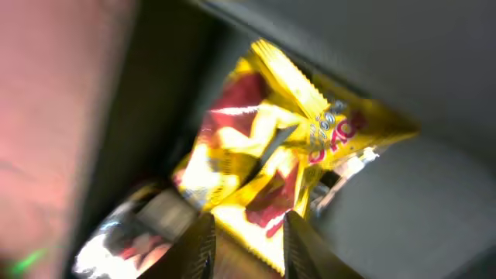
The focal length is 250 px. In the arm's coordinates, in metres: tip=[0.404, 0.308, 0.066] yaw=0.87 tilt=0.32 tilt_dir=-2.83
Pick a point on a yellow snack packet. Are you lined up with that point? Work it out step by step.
Yellow snack packet: at (250, 212)
Spot straight below the gripper: (264, 189)
Error right in the picture ≈ -0.006 m
Error up in the picture ≈ -0.013 m
Picture right, in the arm's axes = (cos(yaw), sin(yaw)) = (cos(0.87), sin(0.87)) = (0.645, 0.764)
Picture up, in the arm's axes = (-sin(yaw), cos(yaw)) = (-0.764, 0.645)
Move = error right · picture right + error up · picture up = -0.006 · (0.645, 0.764) + (-0.013) · (-0.764, 0.645) = (0.006, -0.013) m
New position = tip + move = (0.404, 0.308) + (0.006, -0.013) = (0.410, 0.295) m
Length of the move = √(0.006² + (-0.013)²) = 0.014 m
Lined up (within 0.02 m)? 0.014 < 0.02, so yes
